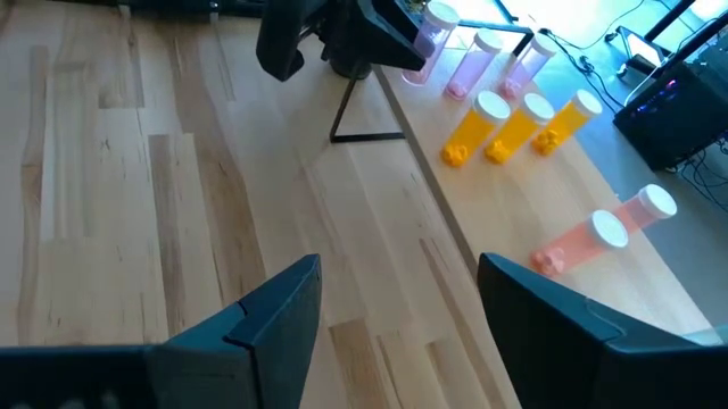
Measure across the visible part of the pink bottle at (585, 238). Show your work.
Physical size ≈ 6.6 cm
Endpoints: (531, 261), (621, 224)
Size in pixels = sqrt((621 - 531)^2 + (261 - 224)^2) = 97 px
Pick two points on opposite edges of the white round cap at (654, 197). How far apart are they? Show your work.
Physical size ≈ 2.7 cm
Endpoints: (644, 187), (672, 215)
Size in pixels = sqrt((672 - 644)^2 + (215 - 187)^2) = 40 px
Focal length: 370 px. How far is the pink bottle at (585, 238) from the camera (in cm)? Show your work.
Distance from the camera = focal length * physical size / size in pixels = 370 * 6.6 / 97 = 25.2 cm
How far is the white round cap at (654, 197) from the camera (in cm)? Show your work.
Distance from the camera = focal length * physical size / size in pixels = 370 * 2.7 / 40 = 25.0 cm
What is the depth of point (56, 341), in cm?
27.9
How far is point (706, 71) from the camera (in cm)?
220.9
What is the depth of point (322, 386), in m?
0.324
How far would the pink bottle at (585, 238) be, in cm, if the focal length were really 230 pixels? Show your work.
Distance from the camera = focal length * physical size / size in pixels = 230 * 6.6 / 97 = 15.6 cm
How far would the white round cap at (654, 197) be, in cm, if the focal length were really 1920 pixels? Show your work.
Distance from the camera = focal length * physical size / size in pixels = 1920 * 2.7 / 40 = 129.6 cm
